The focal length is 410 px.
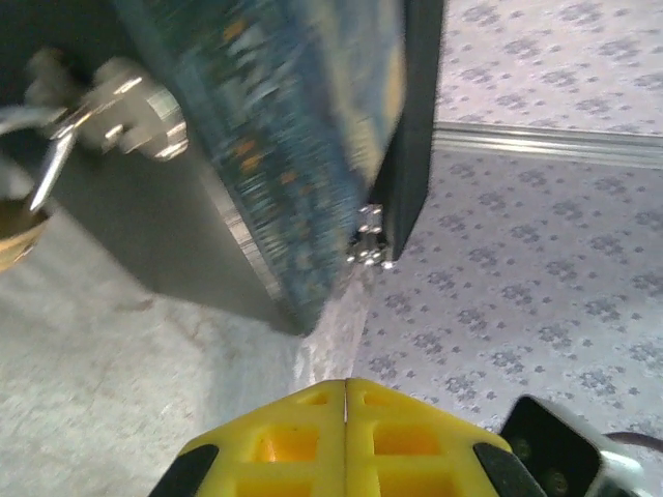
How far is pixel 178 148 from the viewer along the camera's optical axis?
90mm

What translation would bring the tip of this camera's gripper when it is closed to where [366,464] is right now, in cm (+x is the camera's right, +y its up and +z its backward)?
(0.3, 0.4, 3.5)

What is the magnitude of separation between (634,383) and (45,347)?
73.8 cm

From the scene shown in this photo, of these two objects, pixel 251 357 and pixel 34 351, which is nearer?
pixel 34 351

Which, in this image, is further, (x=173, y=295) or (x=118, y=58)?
(x=173, y=295)

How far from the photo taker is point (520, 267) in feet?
2.338

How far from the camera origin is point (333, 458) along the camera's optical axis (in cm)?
5.9

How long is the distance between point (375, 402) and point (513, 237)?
731mm

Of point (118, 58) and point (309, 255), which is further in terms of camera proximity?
point (309, 255)

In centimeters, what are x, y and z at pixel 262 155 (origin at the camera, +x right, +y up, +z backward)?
(-2.1, 2.7, -11.6)

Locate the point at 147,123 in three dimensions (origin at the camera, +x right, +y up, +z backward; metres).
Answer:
(-0.039, 0.026, -0.084)

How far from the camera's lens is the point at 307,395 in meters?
0.081

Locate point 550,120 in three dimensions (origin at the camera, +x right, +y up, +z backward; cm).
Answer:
(39.5, 23.7, -74.3)

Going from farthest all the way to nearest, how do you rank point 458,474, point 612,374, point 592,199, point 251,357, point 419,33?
point 592,199, point 612,374, point 419,33, point 251,357, point 458,474

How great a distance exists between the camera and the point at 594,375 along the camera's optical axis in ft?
2.041

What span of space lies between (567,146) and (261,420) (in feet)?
2.788

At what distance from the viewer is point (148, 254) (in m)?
0.155

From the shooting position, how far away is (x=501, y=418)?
629mm

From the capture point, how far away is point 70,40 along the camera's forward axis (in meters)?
0.075

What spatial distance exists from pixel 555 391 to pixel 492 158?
0.442m

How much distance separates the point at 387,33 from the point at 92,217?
16.1 centimetres

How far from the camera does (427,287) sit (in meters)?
0.738

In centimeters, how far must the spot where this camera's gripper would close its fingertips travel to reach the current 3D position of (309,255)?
7.5

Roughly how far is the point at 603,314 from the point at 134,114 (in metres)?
0.753

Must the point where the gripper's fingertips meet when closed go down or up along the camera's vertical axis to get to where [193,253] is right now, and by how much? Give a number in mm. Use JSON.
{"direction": "up", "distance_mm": 34}

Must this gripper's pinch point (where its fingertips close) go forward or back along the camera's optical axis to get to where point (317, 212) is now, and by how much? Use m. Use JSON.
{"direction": "forward", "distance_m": 0.066}

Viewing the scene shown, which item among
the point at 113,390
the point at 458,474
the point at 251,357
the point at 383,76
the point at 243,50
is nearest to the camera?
the point at 458,474
